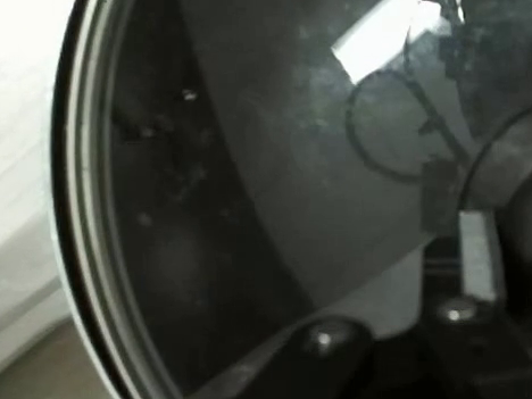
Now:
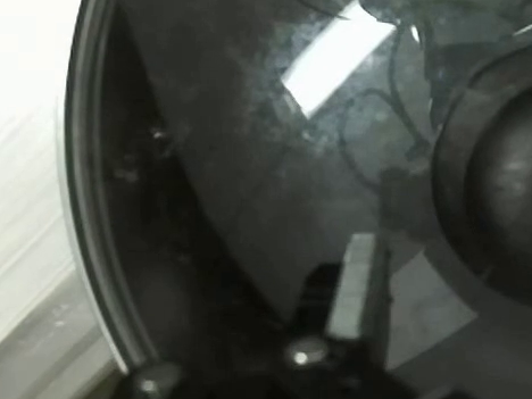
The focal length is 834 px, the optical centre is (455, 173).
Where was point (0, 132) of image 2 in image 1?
out of view
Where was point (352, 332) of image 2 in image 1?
on the gripper
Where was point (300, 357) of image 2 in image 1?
on the gripper
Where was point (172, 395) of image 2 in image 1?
on the gripper
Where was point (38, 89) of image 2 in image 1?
out of view
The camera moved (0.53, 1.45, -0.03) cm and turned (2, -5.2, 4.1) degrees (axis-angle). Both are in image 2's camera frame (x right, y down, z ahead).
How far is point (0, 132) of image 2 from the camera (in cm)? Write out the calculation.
In image 1: out of view, so can't triangulate
Depth by eye ≈ 30.7 cm
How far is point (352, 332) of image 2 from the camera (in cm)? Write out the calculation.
In image 1: it moves with the camera, so can't triangulate
Depth by eye ≈ 12.3 cm
